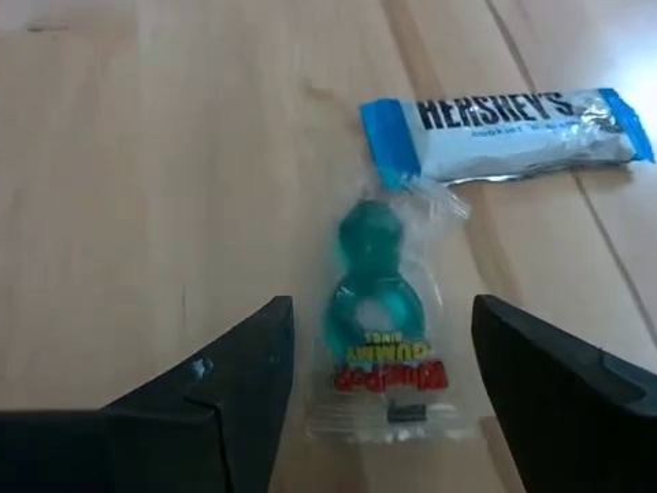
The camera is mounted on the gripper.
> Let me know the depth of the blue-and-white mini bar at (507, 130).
Its depth is about 131 millimeters.
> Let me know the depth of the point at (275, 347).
Its depth is about 83 millimeters.
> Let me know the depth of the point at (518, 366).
Its depth is about 83 millimeters.
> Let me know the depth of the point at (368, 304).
Its depth is about 111 millimeters.
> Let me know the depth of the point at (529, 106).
Its depth is about 139 millimeters.
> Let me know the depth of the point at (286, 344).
Its depth is about 93 millimeters.
